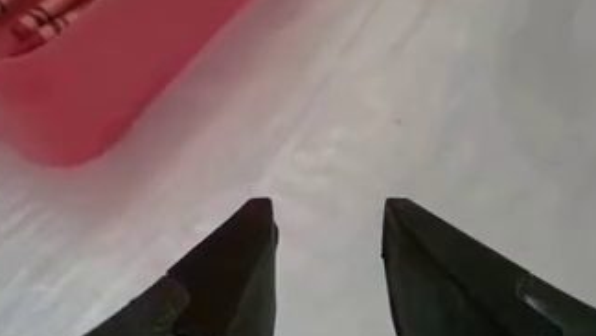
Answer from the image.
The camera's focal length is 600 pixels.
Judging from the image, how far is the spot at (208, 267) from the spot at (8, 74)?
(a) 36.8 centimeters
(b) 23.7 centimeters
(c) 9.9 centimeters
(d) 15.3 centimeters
(c)
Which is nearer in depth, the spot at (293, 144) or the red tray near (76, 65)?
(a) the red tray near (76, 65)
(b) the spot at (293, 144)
(a)
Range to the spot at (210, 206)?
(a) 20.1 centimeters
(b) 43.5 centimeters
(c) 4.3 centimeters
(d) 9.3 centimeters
(a)
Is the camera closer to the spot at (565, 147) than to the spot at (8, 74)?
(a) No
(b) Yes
(a)
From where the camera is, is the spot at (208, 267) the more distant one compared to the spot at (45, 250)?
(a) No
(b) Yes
(a)
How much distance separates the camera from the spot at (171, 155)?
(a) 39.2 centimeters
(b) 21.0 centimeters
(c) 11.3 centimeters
(b)
